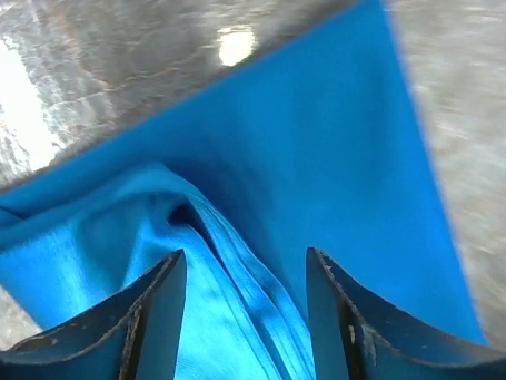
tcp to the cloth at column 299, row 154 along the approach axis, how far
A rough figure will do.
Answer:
4 cm.
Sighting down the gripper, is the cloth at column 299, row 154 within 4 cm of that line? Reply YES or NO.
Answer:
YES.
